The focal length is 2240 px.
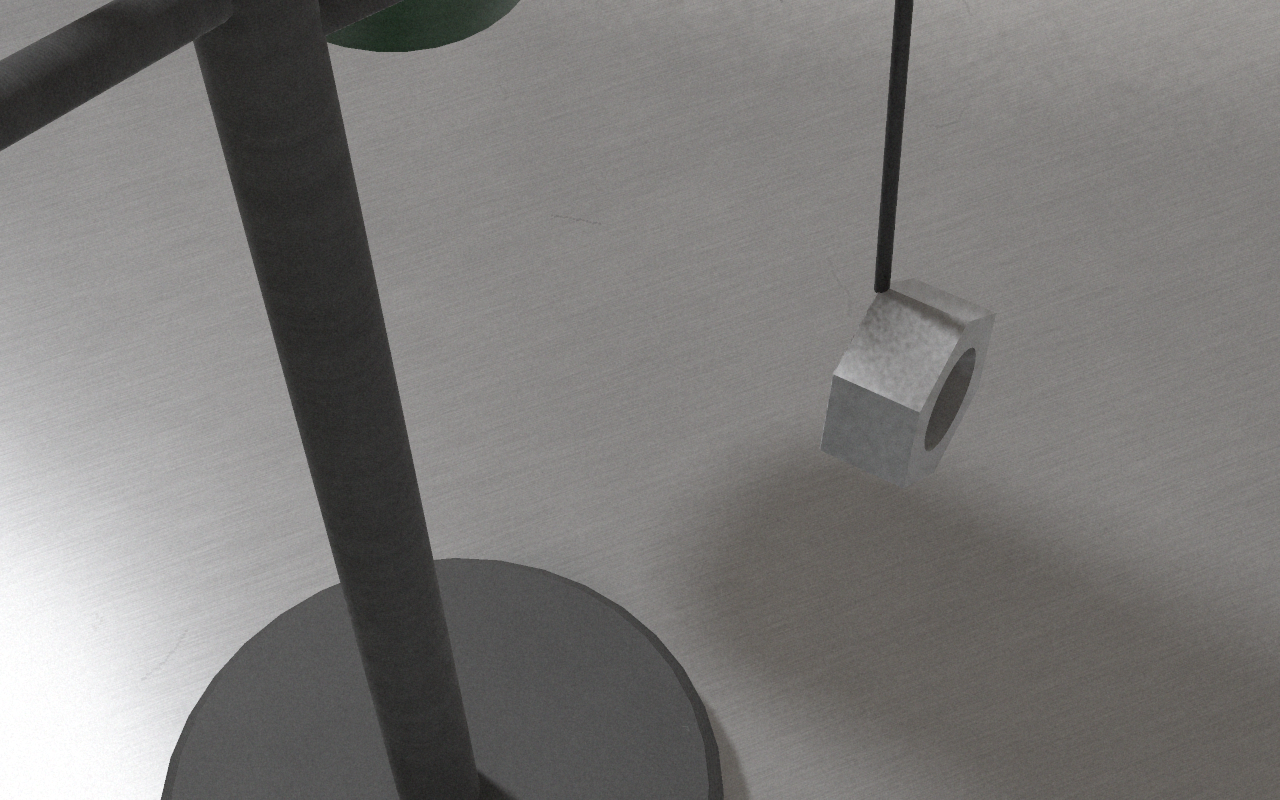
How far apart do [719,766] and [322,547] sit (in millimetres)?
111

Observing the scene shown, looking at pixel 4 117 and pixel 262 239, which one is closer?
pixel 4 117

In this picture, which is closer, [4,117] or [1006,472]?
[4,117]

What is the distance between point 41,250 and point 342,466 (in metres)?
0.249

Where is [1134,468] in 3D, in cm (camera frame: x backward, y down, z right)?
(-52.2, 1.6, 11.5)

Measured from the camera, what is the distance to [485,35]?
0.615m

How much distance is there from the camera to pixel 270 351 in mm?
552

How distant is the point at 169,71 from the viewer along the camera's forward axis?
2.006ft

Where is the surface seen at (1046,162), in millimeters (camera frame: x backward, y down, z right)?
(-580, -61, 105)

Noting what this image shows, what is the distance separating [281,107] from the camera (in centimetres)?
29.0

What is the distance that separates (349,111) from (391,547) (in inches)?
9.81

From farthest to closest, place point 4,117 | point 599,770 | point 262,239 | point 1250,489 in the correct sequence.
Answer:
point 1250,489 > point 599,770 > point 262,239 > point 4,117

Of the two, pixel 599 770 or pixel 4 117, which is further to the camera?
pixel 599 770

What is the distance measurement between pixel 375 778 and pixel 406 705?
0.178 ft

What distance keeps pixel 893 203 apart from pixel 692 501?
0.160 meters

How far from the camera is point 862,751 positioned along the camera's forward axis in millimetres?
481

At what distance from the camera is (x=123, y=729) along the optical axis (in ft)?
1.610

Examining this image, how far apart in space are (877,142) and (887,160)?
0.731 ft

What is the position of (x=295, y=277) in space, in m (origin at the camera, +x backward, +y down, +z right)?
(-0.317, -0.017, -0.049)

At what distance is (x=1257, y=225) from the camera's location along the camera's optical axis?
0.564 m

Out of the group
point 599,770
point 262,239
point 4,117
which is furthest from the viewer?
point 599,770

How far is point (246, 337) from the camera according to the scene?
21.85 inches

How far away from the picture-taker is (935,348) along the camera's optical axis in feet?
1.271
